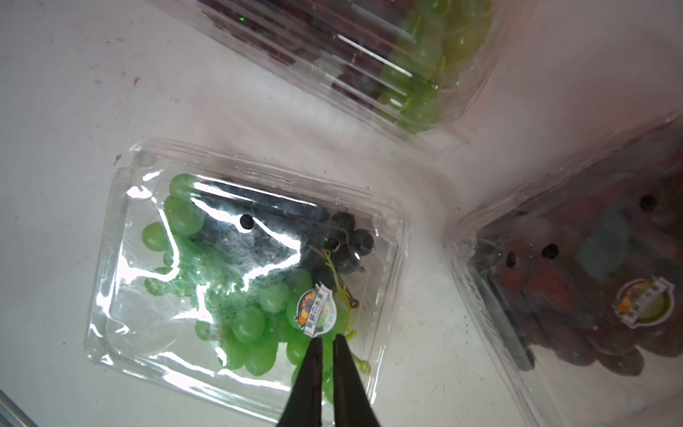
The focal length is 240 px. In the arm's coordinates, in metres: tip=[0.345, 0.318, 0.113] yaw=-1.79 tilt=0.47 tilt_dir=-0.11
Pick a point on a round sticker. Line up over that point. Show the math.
Round sticker: at (314, 310)
Spot straight below the gripper: (335, 310)
Offset right in the image ~ -0.012 m
Offset up in the image ~ 0.000 m
Image right, in the arm's axes = (cos(yaw), sin(yaw)) = (cos(-1.79), sin(-1.79)) = (-0.217, -0.976)
Image up, in the arm's axes = (-sin(yaw), cos(yaw)) = (0.976, -0.217)
Move = offset right * image right + offset up * image up = -0.012 * (-0.217, -0.976) + 0.000 * (0.976, -0.217) = (0.003, 0.012) m
Goal = tip + move = (0.345, 0.318) + (0.003, 0.012) = (0.348, 0.330) m
Distance to move = sqrt(0.003**2 + 0.012**2) = 0.012 m
Lined up to begin with (within 0.02 m)? 0.012 < 0.02, so yes
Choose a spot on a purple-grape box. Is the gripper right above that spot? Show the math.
Purple-grape box: at (591, 277)
Spot straight below the gripper: (335, 310)
Offset right in the image ~ 0.127 m
Offset up in the image ~ 0.022 m
Image right, in the arm's axes = (cos(yaw), sin(yaw)) = (cos(-1.79), sin(-1.79)) = (-0.217, -0.976)
Image up, in the arm's axes = (-sin(yaw), cos(yaw)) = (0.976, -0.217)
Move = offset right * image right + offset up * image up = 0.127 * (-0.217, -0.976) + 0.022 * (0.976, -0.217) = (-0.006, -0.129) m
Goal = tip + move = (0.345, 0.318) + (-0.006, -0.129) = (0.339, 0.189) m
Distance to move = sqrt((-0.006)**2 + (-0.129)**2) = 0.129 m
Lined up (within 0.02 m)? 0.129 >= 0.02, so no
